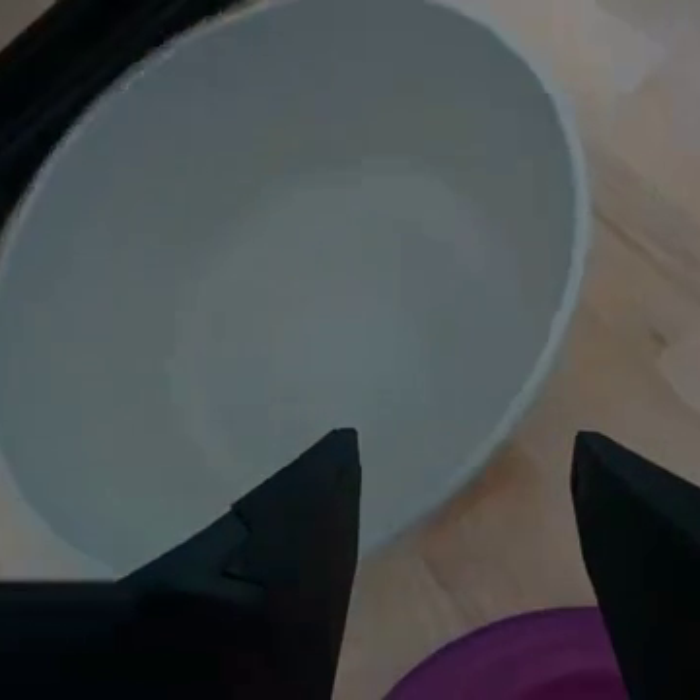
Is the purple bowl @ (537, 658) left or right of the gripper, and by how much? I need to move sideways to line up with the purple bowl @ (537, 658), and the move is 2.6 cm right.
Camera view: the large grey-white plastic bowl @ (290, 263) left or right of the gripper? Aligning the TCP with the large grey-white plastic bowl @ (290, 263) requires a shift to the left.
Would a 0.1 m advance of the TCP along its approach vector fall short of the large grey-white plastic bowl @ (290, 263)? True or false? True.
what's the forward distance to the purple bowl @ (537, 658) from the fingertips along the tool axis The forward distance from the fingertips along the gripper's axis to the purple bowl @ (537, 658) is 3.0 cm.
